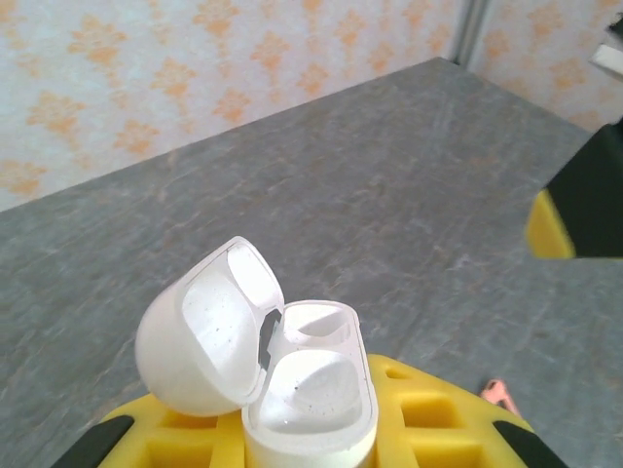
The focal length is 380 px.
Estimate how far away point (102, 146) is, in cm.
49.5
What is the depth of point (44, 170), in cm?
47.2
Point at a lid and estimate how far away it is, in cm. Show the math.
Location: (204, 333)
Opposite edges: (175, 284), (259, 392)
Size in pixels = sqrt((259 - 175)^2 + (392 - 284)^2) = 137 px
Real size: about 2.1 cm
Depth = focal length * real size / size in pixels = 380 * 2.1 / 137 = 5.8 cm
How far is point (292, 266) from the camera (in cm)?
41.6
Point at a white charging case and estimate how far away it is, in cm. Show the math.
Location: (221, 346)
Opposite edges: (165, 290), (374, 438)
Size in pixels = sqrt((374 - 165)^2 + (438 - 290)^2) = 256 px
Real size: about 3.7 cm
Depth = focal length * real size / size in pixels = 380 * 3.7 / 256 = 5.5 cm
